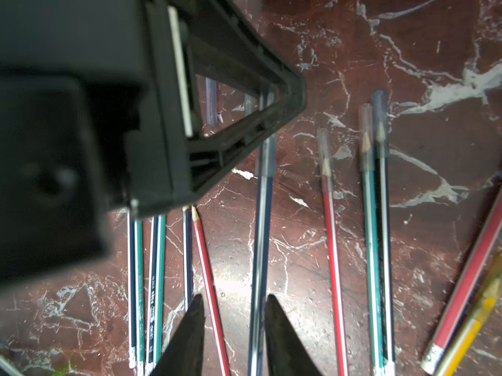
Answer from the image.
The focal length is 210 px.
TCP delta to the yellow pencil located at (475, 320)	6.3 in right, 2.0 in down and 1.1 in forward
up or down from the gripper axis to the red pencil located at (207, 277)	Down
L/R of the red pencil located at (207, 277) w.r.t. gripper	Left
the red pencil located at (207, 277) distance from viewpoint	7.6 in
